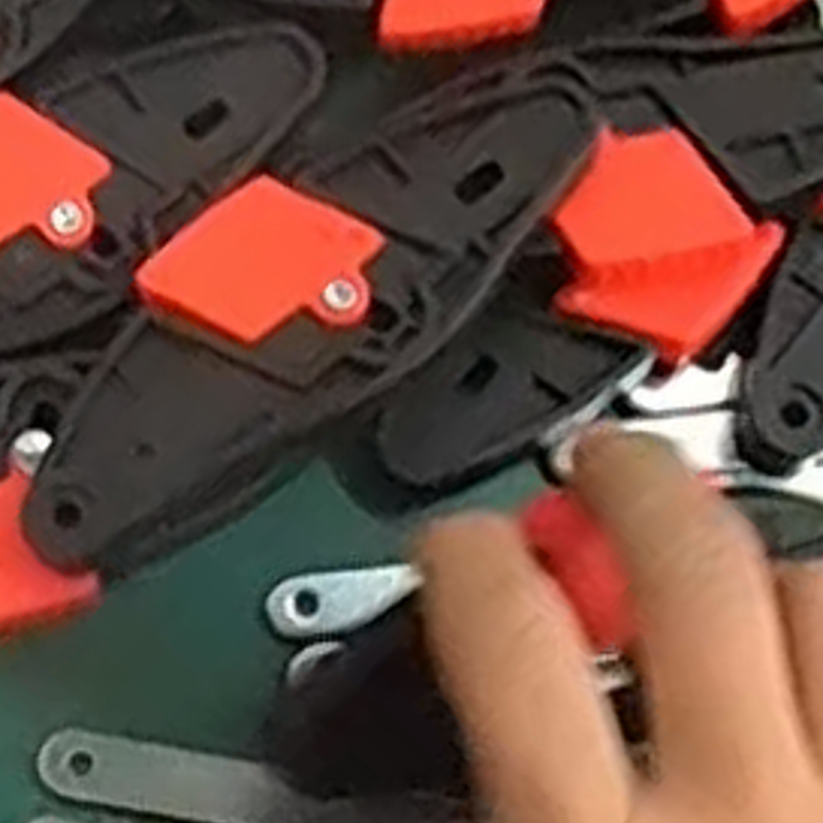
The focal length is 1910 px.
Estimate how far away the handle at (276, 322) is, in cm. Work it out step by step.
Edges: (27, 539), (582, 77)
Physical size ≈ 13.4 cm
Apparent size = √((582 - 27)² + (539 - 77)²) = 722 px
Depth = focal length · physical size / apparent size = 1910 · 13.4 / 722 = 35.4 cm
